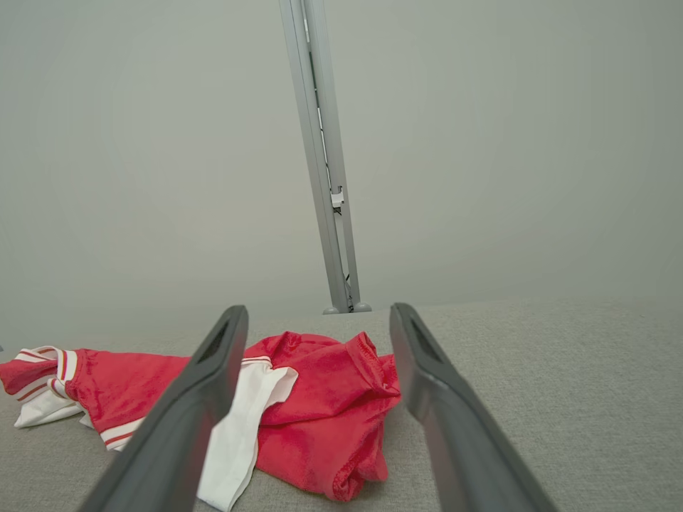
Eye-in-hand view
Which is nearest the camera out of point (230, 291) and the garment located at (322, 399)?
garment located at (322, 399)
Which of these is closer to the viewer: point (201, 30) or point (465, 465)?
point (465, 465)
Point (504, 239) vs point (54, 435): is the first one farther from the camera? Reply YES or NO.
YES.
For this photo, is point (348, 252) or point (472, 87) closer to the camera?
point (472, 87)
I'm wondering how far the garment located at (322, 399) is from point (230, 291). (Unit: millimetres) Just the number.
538
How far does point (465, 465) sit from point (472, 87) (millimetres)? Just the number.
662
